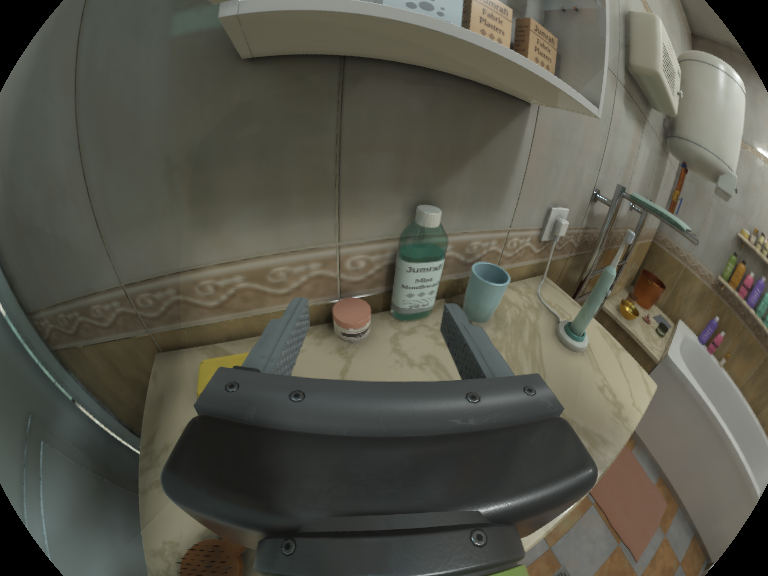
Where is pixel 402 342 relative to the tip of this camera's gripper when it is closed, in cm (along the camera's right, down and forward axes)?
(3.4, 6.8, 23.3)

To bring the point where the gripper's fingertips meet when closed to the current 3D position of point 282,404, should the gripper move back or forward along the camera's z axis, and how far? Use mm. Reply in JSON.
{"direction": "back", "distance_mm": 101}

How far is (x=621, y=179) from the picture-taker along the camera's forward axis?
53.3 centimetres

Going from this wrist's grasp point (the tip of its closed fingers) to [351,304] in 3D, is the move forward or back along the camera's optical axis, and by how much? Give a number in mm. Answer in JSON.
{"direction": "forward", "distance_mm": 227}

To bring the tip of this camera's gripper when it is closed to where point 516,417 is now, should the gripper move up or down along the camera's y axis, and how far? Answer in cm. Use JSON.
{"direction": "down", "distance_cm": 1.9}

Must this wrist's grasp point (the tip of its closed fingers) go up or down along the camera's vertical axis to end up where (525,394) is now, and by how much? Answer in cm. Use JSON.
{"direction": "down", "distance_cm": 1.7}

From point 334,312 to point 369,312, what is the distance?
5.1cm

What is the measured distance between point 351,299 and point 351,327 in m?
0.053

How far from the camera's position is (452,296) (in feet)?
1.670

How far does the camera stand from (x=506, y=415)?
0.201 feet

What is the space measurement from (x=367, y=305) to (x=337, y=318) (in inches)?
2.06

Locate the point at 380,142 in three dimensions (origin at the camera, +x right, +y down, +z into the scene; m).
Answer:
(-0.004, -0.176, 0.281)

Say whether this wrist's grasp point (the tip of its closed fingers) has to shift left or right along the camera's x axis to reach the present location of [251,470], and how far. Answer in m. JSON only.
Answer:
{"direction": "left", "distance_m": 0.023}

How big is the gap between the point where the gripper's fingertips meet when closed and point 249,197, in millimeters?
218

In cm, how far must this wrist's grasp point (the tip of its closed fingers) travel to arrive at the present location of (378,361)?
21.9

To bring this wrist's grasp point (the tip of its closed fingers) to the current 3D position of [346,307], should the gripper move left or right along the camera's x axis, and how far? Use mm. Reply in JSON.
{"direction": "left", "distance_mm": 51}

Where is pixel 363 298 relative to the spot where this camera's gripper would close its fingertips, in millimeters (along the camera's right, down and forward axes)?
(-28, 0, 259)

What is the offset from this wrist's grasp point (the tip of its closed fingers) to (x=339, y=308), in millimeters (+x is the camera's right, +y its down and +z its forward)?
(-61, 13, 218)

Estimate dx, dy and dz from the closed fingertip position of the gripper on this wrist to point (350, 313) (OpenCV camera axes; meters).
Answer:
(-0.044, 0.020, 0.211)

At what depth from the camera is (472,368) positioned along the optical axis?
11.1 cm
